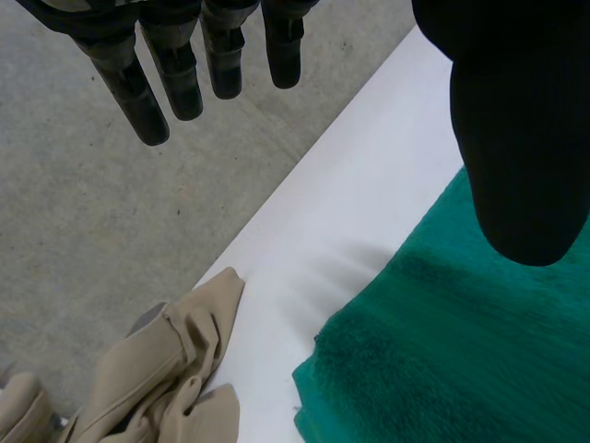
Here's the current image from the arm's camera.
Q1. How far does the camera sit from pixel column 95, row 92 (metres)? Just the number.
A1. 0.527

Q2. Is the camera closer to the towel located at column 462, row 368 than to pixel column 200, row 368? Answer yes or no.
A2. Yes

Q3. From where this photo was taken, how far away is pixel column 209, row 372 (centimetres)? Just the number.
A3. 32.8

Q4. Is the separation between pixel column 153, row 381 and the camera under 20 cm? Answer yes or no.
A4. No

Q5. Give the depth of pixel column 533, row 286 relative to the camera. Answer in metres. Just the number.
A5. 0.172

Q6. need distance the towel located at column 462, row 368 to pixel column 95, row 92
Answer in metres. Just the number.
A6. 0.579

